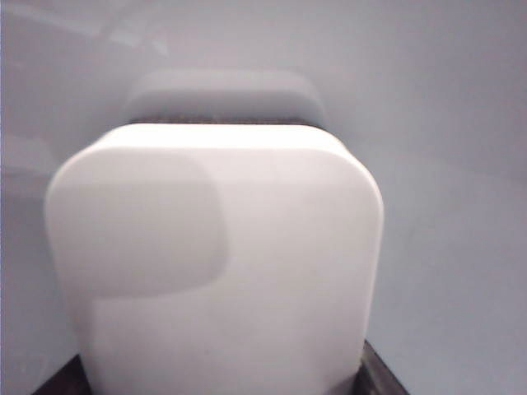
lateral/vertical alignment correction for the white rounded eraser @ column 217, row 262
In mm, please. Just the number. Use signs: + is left and down.
=> (0, -35)
